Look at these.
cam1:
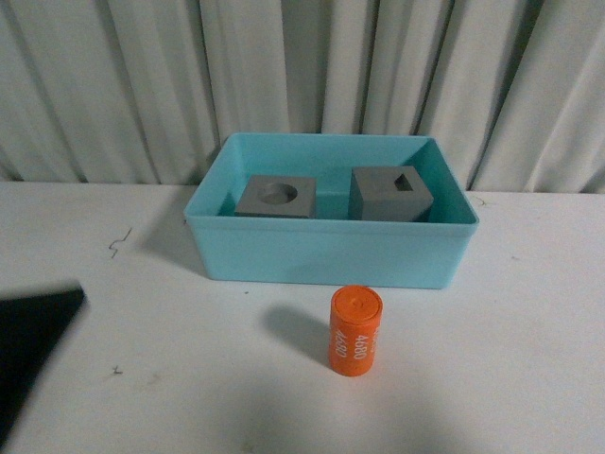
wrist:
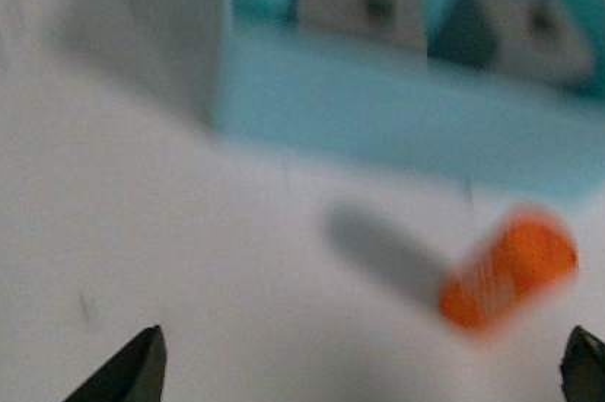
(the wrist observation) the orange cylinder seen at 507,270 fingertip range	24.8cm
